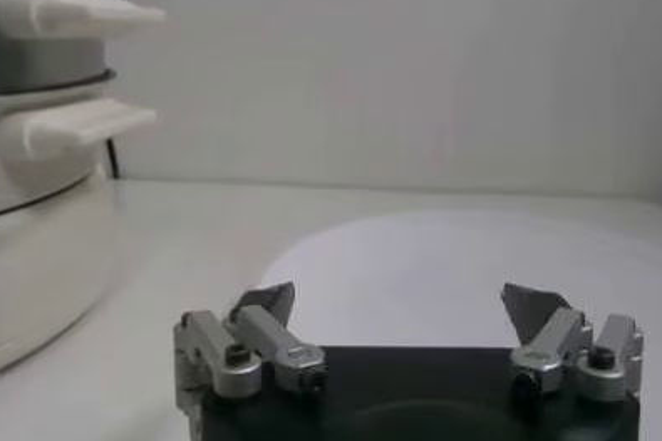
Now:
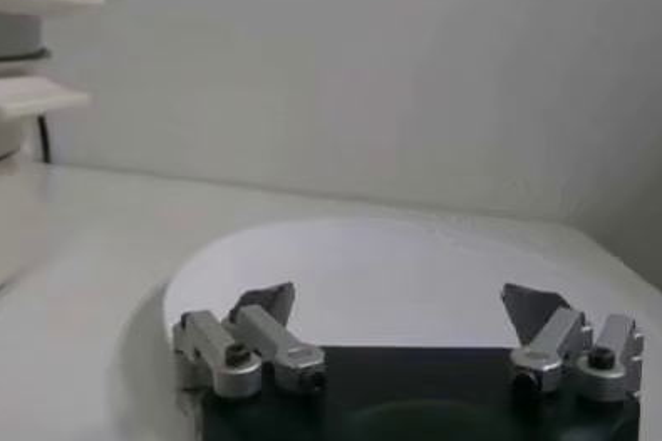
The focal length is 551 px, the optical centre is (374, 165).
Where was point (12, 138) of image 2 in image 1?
[87, 161]
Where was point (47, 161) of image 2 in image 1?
[117, 177]
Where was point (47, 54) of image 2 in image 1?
[112, 74]
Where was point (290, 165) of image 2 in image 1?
[354, 162]
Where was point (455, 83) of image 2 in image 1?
[518, 63]
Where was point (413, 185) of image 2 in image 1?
[481, 173]
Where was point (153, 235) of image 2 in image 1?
[227, 245]
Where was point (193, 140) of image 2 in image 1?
[255, 144]
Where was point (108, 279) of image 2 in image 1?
[189, 293]
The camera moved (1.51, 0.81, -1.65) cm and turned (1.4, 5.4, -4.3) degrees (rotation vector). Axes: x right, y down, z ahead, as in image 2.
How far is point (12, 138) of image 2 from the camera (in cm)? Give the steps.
In image 1: (87, 161)
Lens distortion: small
Without the rotation = (87, 161) rotated by (-1.4, -5.4, 4.3) degrees = (18, 150)
Shift in y = 150 - 138 = 12 px
Pixels from centre = 150 - 165 = -15 px
Depth = (focal length · move down - pixels from centre · move ahead) / shift = (551 · 0.81 - (-15) · (-1.65)) / 12 = (446.31 - 24.75) / 12 = 421.56 / 12 = 35.1 cm
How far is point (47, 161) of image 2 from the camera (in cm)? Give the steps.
In image 1: (117, 177)
Lens distortion: small
Without the rotation = (117, 177) rotated by (-1.4, -5.4, 4.3) degrees = (50, 169)
Shift in y = 169 - 161 = 8 px, too small to triangulate
Estimated depth ≈ 63.3 cm
